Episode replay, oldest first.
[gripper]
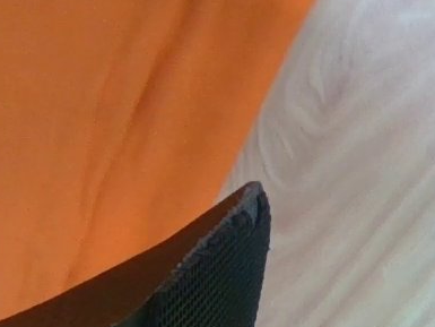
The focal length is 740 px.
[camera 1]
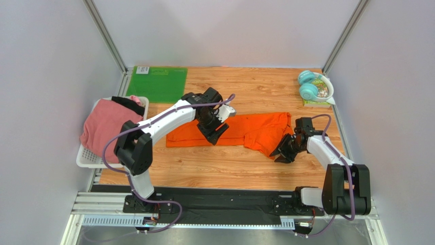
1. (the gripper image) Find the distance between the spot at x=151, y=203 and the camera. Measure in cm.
25.8 cm
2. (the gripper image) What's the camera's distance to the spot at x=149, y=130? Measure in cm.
24.1 cm
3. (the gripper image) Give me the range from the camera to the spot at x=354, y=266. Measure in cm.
28.1 cm
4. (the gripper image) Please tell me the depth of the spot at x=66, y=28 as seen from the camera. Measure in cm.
22.3 cm
